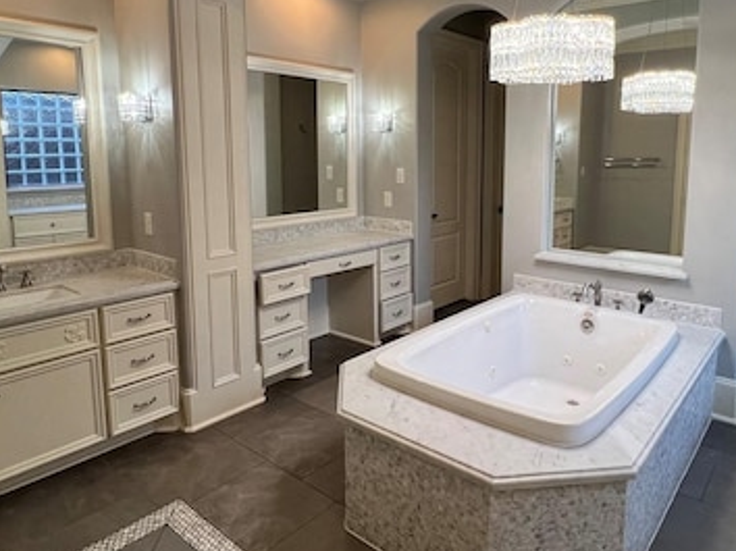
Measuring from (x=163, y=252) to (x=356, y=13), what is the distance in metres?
2.40

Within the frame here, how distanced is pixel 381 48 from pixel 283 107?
3.04ft

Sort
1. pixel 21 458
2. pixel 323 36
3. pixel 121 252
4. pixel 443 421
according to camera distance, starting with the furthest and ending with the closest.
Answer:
pixel 323 36
pixel 121 252
pixel 21 458
pixel 443 421

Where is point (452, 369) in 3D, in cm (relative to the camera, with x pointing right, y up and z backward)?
(44, -45, -267)

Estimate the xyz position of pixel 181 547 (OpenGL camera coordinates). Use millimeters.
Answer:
(-678, -1009, -2247)

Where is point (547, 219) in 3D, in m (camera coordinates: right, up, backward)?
(1.20, 0.38, -3.35)

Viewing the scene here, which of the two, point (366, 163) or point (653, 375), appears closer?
point (653, 375)

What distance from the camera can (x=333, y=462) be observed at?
2714 mm

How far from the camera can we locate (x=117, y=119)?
10.1 feet

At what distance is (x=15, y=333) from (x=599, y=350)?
9.14 ft

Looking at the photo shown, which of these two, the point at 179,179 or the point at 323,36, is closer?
the point at 179,179

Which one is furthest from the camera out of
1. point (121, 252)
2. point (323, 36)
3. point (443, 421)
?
point (323, 36)

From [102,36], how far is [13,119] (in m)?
0.63

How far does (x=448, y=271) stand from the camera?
4885 mm

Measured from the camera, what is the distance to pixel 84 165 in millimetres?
3061

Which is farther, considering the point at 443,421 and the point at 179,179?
the point at 179,179

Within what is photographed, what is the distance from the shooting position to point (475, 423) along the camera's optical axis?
1.95m

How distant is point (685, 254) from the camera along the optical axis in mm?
2787

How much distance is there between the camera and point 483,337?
9.42ft

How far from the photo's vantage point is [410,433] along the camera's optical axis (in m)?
1.91

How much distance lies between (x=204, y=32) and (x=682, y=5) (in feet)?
8.71

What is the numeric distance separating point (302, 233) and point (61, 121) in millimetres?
1651

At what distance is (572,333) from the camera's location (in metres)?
2.97
